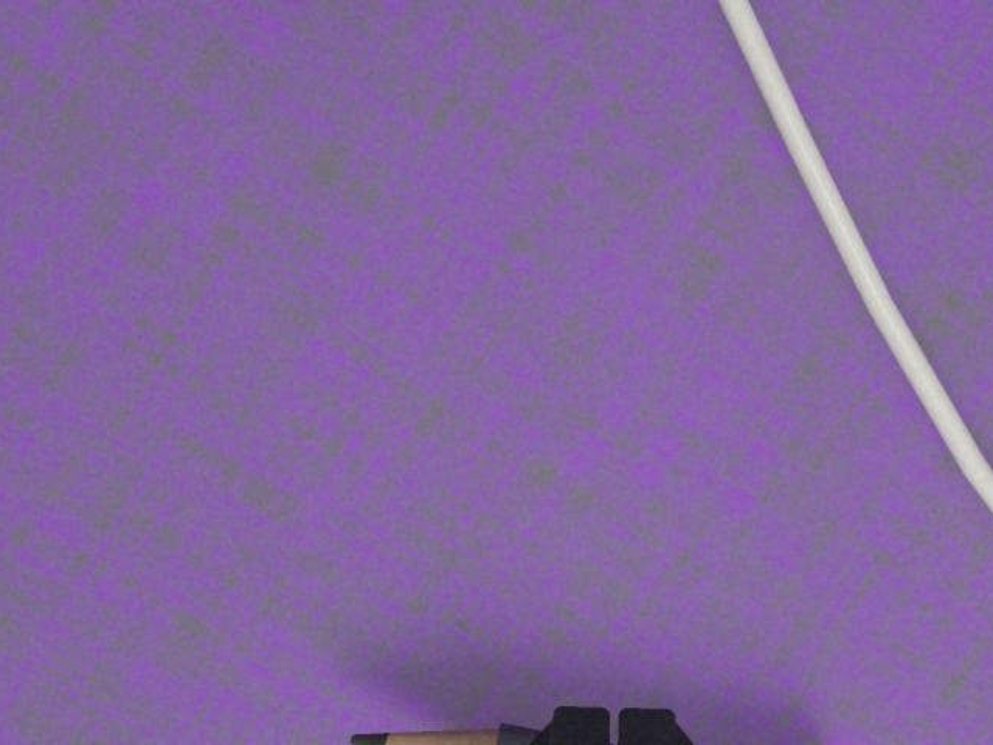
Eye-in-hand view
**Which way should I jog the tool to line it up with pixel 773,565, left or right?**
Right

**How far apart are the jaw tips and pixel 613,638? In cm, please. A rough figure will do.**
10 cm

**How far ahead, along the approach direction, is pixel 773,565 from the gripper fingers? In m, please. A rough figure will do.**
0.09 m

